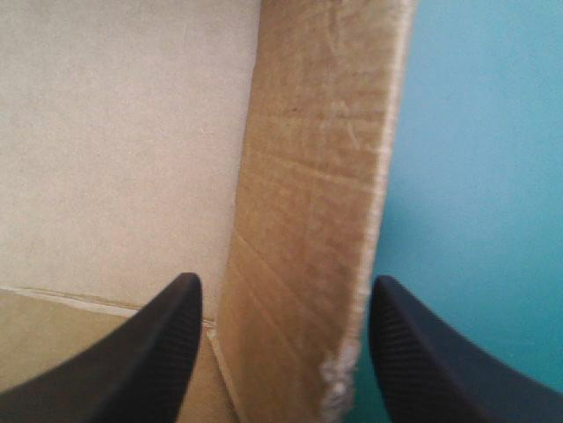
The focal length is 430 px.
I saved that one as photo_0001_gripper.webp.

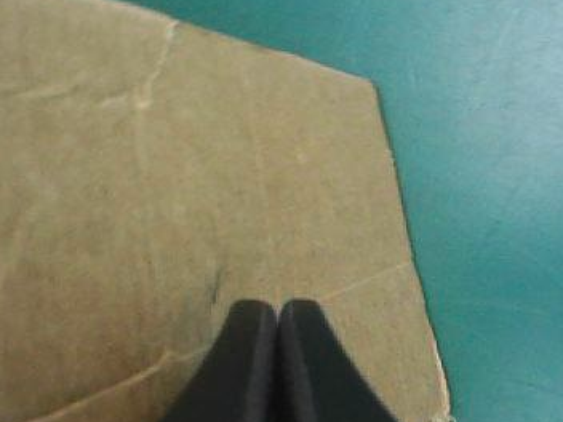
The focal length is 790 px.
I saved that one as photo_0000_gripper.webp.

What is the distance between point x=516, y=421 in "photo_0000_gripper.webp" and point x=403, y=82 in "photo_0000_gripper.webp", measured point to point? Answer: Around 10.7 cm, point to point.
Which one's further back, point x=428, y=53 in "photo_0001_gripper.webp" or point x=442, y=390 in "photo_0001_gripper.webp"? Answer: Point x=428, y=53 in "photo_0001_gripper.webp" sits farther back.
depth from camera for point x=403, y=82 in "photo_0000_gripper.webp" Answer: The depth is 25.1 cm.
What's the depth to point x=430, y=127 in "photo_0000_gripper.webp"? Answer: Estimated at 24.8 cm.
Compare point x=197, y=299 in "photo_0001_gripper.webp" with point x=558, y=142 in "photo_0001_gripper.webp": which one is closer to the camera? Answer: Point x=197, y=299 in "photo_0001_gripper.webp" is nearer the lens.
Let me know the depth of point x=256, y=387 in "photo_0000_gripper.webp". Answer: Looks like 9.4 cm.
